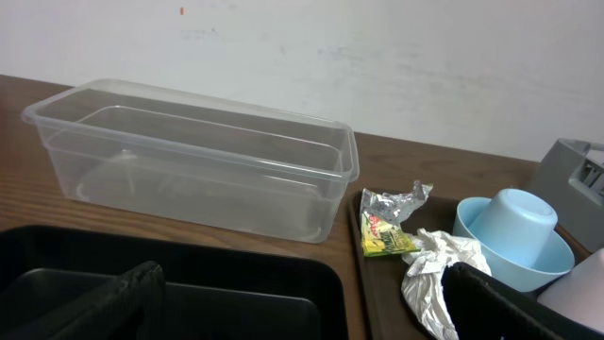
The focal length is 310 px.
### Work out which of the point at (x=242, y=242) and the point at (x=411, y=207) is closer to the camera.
the point at (x=242, y=242)

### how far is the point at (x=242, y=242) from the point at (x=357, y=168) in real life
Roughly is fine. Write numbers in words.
one hundred forty-one millimetres

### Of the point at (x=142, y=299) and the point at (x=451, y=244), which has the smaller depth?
the point at (x=142, y=299)

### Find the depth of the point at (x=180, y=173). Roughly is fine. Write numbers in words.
two hundred ninety-two millimetres

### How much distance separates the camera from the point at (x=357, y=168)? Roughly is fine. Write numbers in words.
three hundred one millimetres

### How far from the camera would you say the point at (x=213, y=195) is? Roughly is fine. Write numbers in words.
three hundred six millimetres

